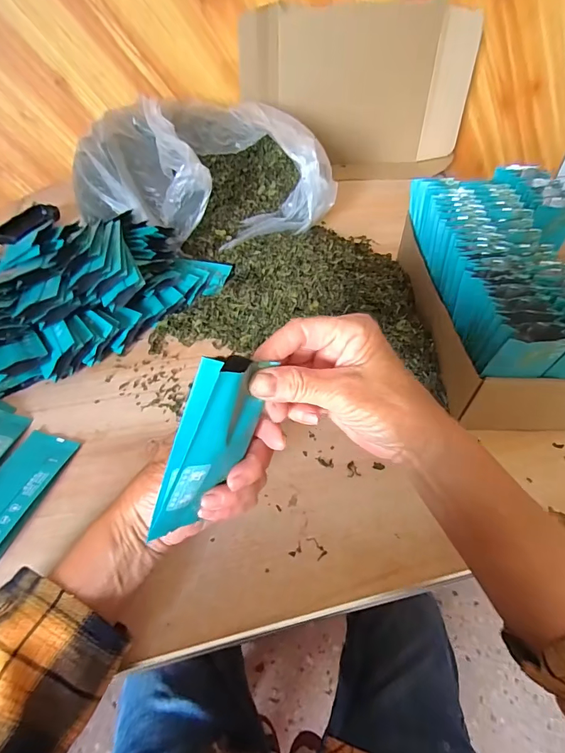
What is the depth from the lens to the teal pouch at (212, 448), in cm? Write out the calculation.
Edges: (235, 355), (172, 532)
True span across the line of sight: about 11.6 cm
Span in the image = sqrt((235 - 172)^2 + (532 - 355)^2) = 188 px
Focal length: about 390 px
Distance = focal length * true span / span in the image = 390 * 11.6 / 188 = 24.1 cm
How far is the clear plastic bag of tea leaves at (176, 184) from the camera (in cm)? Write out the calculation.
Edges: (72, 172), (336, 184)
True span across the line of sight: about 42.3 cm
Span in the image = sqrt((336 - 72)^2 + (184 - 172)^2) = 264 px
Distance = focal length * true span / span in the image = 390 * 42.3 / 264 = 62.5 cm
